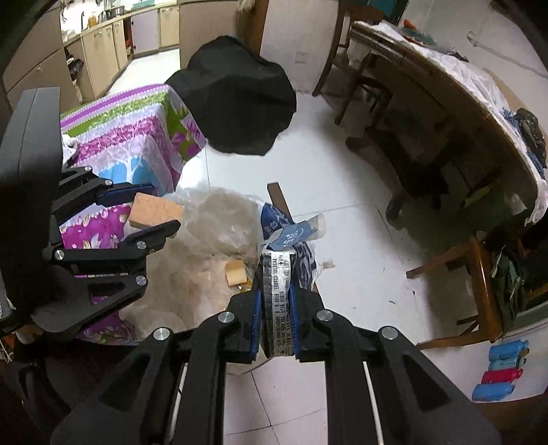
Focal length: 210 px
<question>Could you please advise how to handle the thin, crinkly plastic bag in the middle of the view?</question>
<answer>Please grip it gently and lift it slowly so that the thin plastic doesn't tear.</answer>
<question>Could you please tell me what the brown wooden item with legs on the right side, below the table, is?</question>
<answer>A wooden chair</answer>
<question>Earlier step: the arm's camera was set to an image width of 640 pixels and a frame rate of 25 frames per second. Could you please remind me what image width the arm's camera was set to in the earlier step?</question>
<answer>The image width was set to 640 pixels.</answer>
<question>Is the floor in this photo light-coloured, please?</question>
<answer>Yes, the floor is made of light-coloured tiles.</answer>
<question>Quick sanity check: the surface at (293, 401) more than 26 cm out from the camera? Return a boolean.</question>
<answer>True</answer>
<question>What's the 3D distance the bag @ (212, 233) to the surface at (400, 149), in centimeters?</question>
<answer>Around 107 cm</answer>
